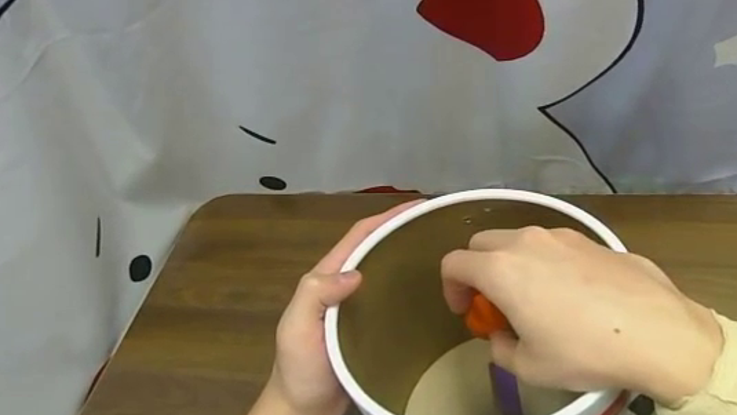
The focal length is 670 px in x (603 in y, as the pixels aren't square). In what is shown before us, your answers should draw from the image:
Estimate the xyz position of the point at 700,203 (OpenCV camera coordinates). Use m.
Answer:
(0.329, -0.003, 0.642)

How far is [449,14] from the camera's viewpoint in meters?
0.527

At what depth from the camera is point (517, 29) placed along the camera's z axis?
0.523 m

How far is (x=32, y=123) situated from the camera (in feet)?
1.910

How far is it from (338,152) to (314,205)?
0.313 feet

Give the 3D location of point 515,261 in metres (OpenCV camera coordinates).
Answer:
(0.074, 0.030, 0.335)

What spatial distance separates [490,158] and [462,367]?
23.0cm

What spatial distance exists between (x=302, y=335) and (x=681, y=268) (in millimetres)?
374

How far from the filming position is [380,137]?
2.219 ft

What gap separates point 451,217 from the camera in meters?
0.450

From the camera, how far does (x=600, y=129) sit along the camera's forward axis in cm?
59.3

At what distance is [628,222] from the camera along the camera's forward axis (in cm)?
64.3

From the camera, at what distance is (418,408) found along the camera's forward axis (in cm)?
57.1

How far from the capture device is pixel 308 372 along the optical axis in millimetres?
395

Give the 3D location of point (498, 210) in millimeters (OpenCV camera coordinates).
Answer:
(86, 2, 441)
